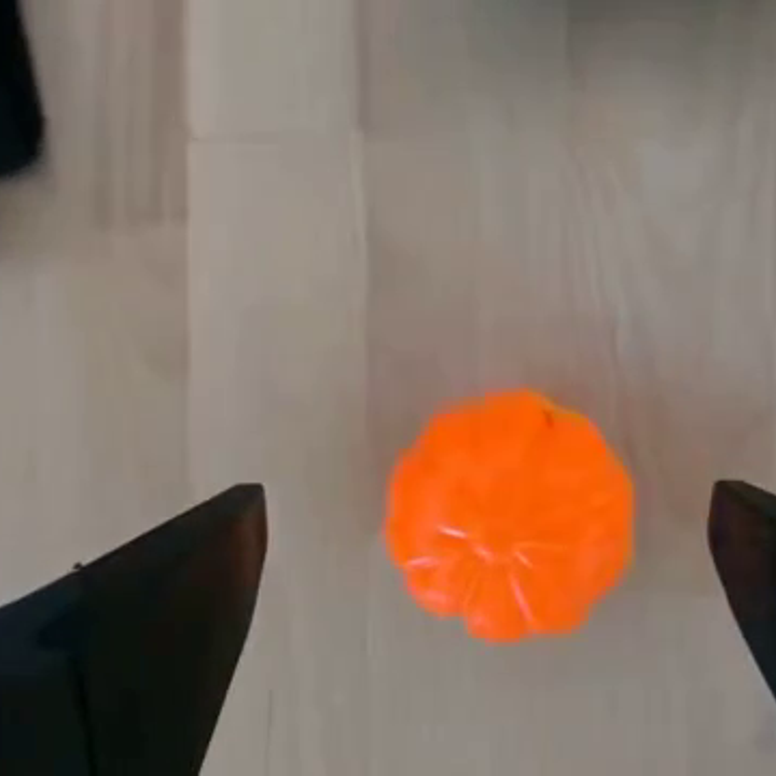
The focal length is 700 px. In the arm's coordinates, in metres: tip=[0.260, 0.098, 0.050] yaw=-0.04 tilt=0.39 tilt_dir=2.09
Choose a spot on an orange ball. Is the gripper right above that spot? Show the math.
Orange ball: pixel (507, 514)
Spot straight below the gripper: (501, 484)
Offset right in the picture ≈ 0.001 m
Offset up in the picture ≈ -0.005 m
Picture right, in the arm's axes = (cos(yaw), sin(yaw)) = (cos(-0.04), sin(-0.04)) = (0.999, -0.040)
Picture up, in the arm's axes = (-sin(yaw), cos(yaw)) = (0.040, 0.999)
Move = offset right × picture right + offset up × picture up = 0.001 × (0.999, -0.040) + (-0.005) × (0.040, 0.999) = (0.001, -0.005) m
Target = tip + move = (0.260, 0.098) + (0.001, -0.005) = (0.261, 0.093) m
Length of the move = √(0.001² + (-0.005)²) = 0.005 m
Lined up (within 0.02 m)? 0.005 < 0.02, so yes
